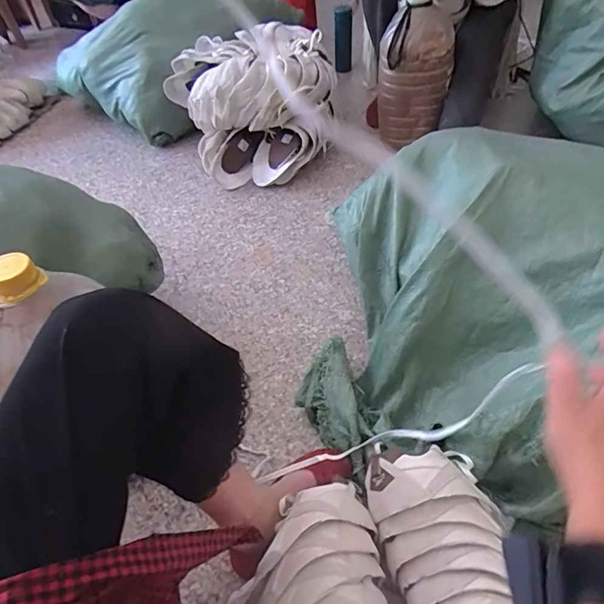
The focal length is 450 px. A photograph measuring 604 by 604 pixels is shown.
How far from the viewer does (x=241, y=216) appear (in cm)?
120.0

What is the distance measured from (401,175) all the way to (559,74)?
723 mm

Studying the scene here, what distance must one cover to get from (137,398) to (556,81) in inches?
48.90

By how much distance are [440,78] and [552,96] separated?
0.29m

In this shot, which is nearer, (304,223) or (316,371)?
(316,371)

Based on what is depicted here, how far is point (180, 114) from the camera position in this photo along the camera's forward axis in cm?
135.8

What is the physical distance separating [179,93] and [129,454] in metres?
1.15

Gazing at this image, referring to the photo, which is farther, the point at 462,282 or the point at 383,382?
the point at 383,382

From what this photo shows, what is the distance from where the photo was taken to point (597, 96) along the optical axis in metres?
1.06

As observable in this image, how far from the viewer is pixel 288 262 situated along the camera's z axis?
1078mm

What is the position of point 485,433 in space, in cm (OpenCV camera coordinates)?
(24.3, 17.5, 60.1)

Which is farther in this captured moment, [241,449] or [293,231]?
[293,231]

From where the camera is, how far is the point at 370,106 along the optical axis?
150.3cm

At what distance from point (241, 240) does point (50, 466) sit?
767 millimetres

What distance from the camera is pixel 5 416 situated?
39.6cm

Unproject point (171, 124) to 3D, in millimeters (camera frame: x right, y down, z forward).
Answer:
(-398, -541, 1378)

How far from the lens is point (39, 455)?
16.81 inches

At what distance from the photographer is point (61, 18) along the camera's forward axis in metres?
2.10

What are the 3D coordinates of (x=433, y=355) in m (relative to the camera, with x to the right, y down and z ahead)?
(0.211, 0.086, 0.725)

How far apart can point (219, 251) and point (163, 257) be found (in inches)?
5.41

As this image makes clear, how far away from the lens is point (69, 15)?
2015 mm

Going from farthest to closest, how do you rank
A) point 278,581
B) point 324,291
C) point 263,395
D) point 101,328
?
1. point 324,291
2. point 263,395
3. point 278,581
4. point 101,328

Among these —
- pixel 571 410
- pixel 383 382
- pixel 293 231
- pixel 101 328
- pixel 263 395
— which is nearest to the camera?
pixel 571 410
